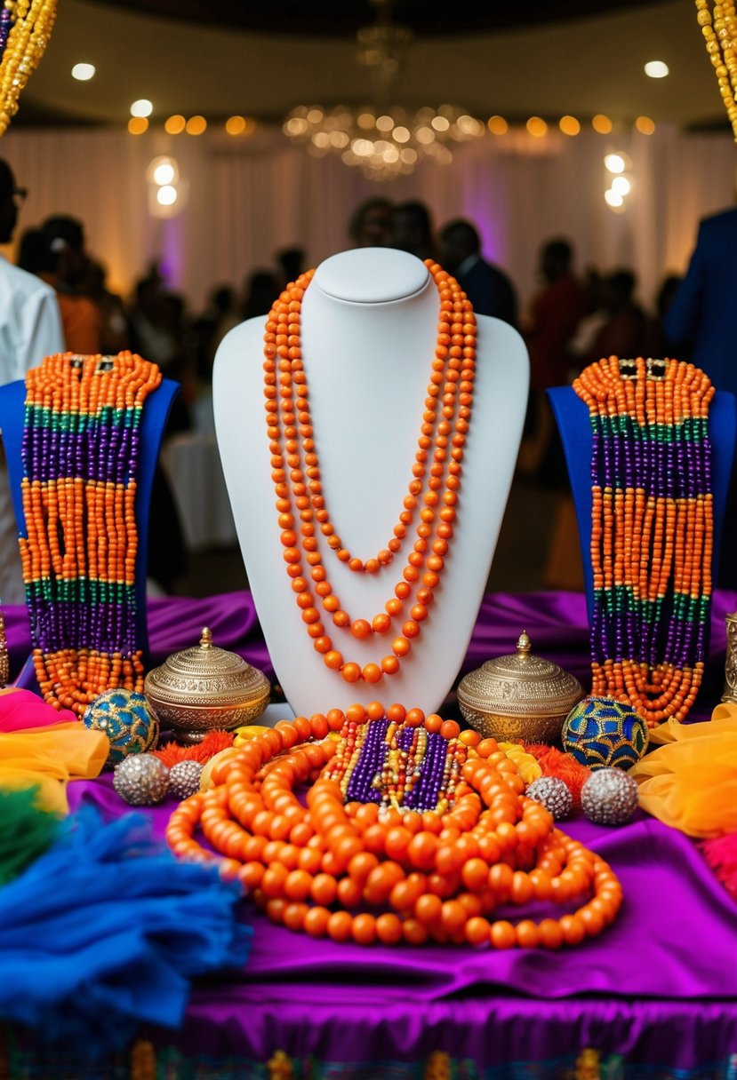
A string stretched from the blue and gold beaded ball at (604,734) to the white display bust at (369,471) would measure 1 foot.
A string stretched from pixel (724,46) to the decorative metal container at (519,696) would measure 2 feet.
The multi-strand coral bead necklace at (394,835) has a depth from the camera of 4 feet.
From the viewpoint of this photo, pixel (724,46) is 5 feet away.
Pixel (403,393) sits 5 feet from the camera.
